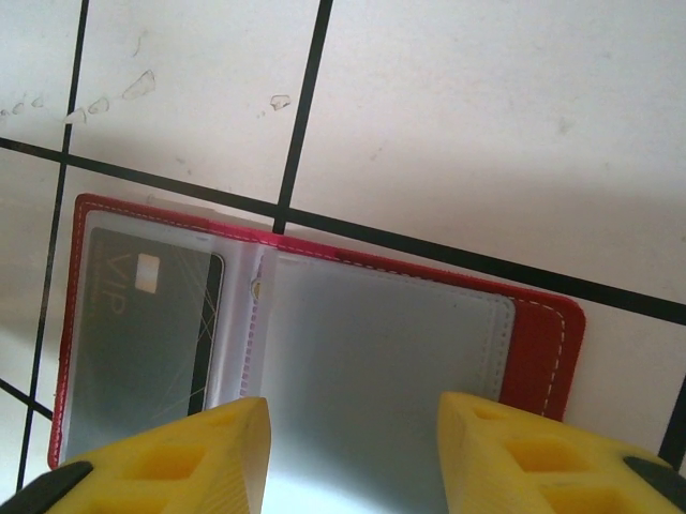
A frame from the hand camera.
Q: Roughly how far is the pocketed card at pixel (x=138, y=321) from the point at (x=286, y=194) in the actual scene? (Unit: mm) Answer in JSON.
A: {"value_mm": 61}
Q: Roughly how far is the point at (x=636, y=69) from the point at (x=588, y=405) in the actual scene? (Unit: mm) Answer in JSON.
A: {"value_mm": 70}
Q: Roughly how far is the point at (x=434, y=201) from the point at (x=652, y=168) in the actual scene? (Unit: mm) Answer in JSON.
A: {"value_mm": 44}
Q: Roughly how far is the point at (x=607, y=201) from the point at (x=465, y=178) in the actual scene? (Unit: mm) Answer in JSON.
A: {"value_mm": 29}
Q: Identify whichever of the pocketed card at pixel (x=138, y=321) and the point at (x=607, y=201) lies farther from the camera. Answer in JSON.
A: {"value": "pocketed card at pixel (x=138, y=321)"}
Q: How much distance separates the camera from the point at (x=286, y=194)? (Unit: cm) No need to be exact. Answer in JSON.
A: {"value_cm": 12}
